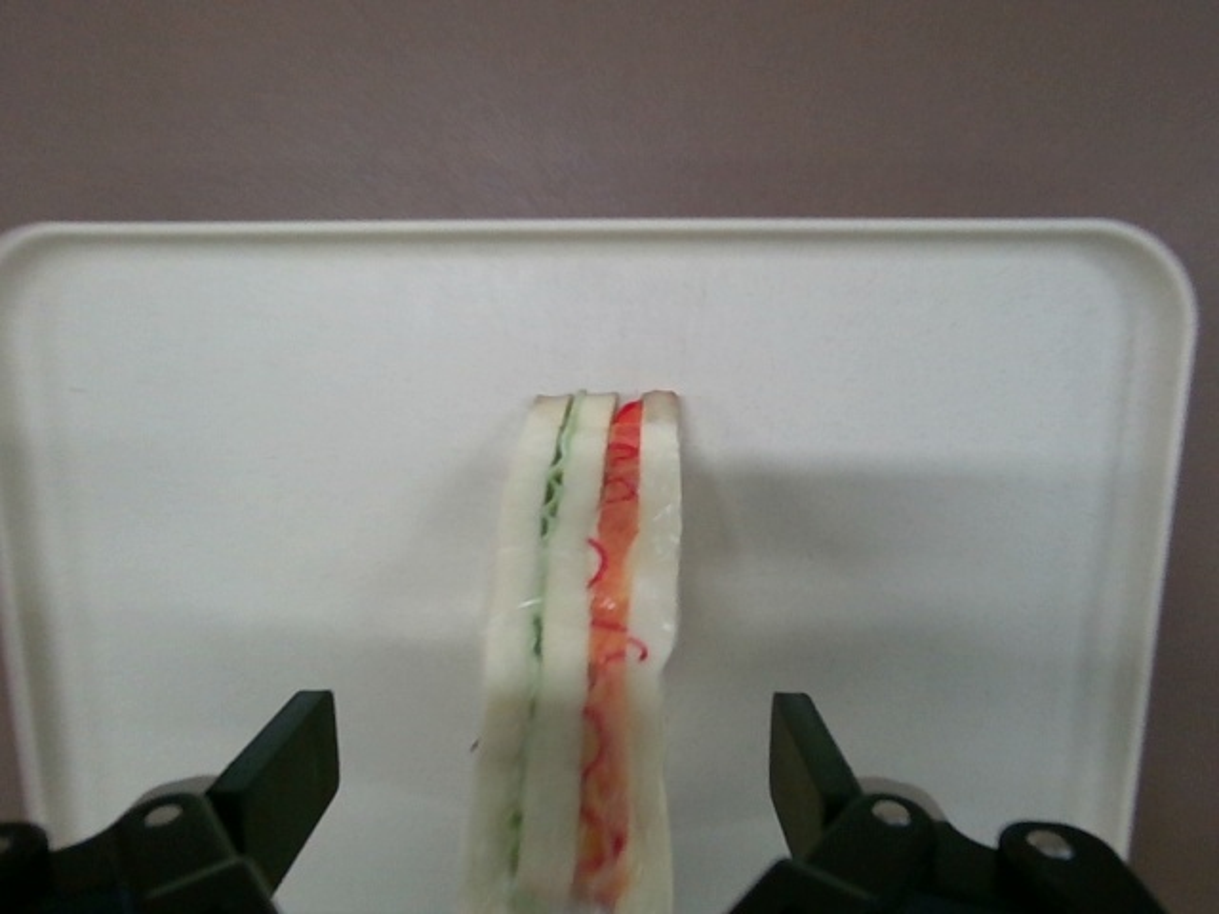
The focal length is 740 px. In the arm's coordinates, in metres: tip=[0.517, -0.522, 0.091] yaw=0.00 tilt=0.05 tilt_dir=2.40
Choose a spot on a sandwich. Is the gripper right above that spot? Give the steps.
Sandwich: at (591, 610)
Where the gripper would land: (565, 679)
Error right in the picture ≈ 0.006 m
Error up in the picture ≈ 0.013 m
Picture right, in the arm's axes = (cos(yaw), sin(yaw)) = (cos(0.00), sin(0.00)) = (1.000, 0.000)
Picture up, in the arm's axes = (-sin(yaw), cos(yaw)) = (0.000, 1.000)
Move = error right · picture right + error up · picture up = 0.006 · (1.000, 0.000) + 0.013 · (0.000, 1.000) = (0.006, 0.013) m
Target = tip + move = (0.517, -0.522) + (0.006, 0.013) = (0.523, -0.509) m
Distance to move = √(0.006² + 0.013²) = 0.014 m
Lined up (within 0.02 m)? 0.014 < 0.02, so yes
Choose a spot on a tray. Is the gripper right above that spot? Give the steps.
Tray: at (915, 478)
Where the gripper would land: (565, 679)
Error right in the picture ≈ 0.107 m
Error up in the picture ≈ 0.037 m
Picture right, in the arm's axes = (cos(yaw), sin(yaw)) = (cos(0.00), sin(0.00)) = (1.000, 0.000)
Picture up, in the arm's axes = (-sin(yaw), cos(yaw)) = (0.000, 1.000)
Move = error right · picture right + error up · picture up = 0.107 · (1.000, 0.000) + 0.037 · (0.000, 1.000) = (0.107, 0.037) m
Target = tip + move = (0.517, -0.522) + (0.107, 0.037) = (0.624, -0.485) m
Distance to move = √(0.107² + 0.037²) = 0.113 m
Lined up (within 0.02 m)? 0.113 ≥ 0.02, so no
